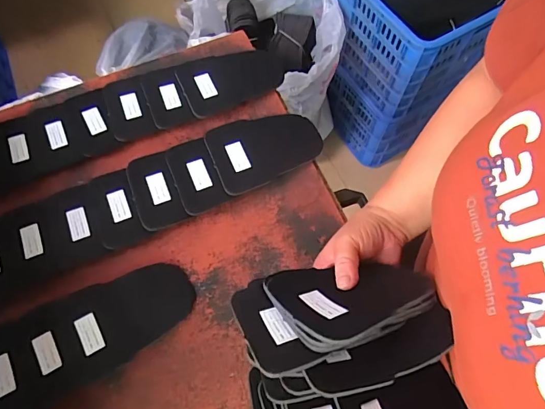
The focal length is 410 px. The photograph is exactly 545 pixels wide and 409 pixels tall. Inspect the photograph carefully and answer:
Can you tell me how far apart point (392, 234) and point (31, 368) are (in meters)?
0.40

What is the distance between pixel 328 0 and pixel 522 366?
1.03m

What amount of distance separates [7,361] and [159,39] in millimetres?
1036

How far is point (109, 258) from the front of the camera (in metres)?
0.47

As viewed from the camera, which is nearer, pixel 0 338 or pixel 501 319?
pixel 501 319

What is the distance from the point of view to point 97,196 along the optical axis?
0.50 meters

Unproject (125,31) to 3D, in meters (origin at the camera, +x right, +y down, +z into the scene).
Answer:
(-0.450, -0.530, 1.234)

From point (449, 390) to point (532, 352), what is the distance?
0.729 feet

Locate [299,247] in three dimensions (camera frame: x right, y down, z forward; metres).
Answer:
(0.031, 0.050, 0.490)

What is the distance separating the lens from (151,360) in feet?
1.45

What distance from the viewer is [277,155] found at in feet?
1.73

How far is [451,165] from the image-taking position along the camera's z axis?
12.75 inches

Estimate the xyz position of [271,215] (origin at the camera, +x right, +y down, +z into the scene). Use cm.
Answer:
(-0.1, 1.3, 50.3)

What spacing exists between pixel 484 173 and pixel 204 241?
0.32 m

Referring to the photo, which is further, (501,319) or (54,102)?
(54,102)

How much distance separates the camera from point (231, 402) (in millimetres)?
431

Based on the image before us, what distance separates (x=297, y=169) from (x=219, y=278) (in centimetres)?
16.5

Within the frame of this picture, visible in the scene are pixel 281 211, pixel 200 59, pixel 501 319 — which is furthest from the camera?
pixel 200 59

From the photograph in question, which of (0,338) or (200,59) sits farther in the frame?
(200,59)

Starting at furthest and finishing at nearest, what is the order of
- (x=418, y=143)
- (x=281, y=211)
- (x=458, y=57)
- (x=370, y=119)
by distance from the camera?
(x=370, y=119) → (x=458, y=57) → (x=281, y=211) → (x=418, y=143)

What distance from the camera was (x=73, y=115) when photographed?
539mm

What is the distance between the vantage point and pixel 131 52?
117.8cm

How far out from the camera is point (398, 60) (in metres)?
0.97
